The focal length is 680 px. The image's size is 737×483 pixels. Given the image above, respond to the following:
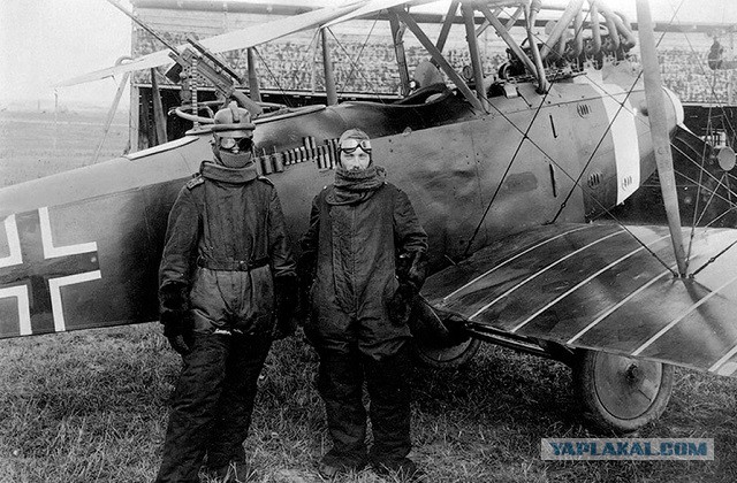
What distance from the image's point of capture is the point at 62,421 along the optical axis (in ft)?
13.6

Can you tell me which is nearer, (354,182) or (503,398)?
(354,182)

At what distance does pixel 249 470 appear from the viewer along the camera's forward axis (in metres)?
3.59

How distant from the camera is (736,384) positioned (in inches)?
206

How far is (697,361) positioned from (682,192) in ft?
25.0

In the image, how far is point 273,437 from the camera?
13.3ft

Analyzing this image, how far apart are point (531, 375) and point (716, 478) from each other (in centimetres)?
185

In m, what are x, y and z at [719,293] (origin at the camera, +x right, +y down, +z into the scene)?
(1.82, 0.27, 3.51)

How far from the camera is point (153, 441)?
3.88 metres

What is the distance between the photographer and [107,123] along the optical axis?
9367mm

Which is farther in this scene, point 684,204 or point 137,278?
point 684,204

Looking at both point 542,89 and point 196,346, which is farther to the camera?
point 542,89

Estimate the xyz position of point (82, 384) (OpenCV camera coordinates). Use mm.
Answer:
(-2117, 1060, 5020)

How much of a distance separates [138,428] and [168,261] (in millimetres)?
1426

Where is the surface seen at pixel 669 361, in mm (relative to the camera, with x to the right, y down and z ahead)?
(1323, 529, 2980)

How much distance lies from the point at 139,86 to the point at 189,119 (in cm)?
807

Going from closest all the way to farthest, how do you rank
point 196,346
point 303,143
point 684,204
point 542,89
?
point 196,346, point 303,143, point 542,89, point 684,204

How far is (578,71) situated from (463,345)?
2.61 m

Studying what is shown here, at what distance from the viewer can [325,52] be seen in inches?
205

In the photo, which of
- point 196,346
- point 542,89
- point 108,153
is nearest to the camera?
point 196,346

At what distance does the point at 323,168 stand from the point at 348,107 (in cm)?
63

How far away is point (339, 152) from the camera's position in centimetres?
367

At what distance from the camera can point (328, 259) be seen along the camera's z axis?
3600mm
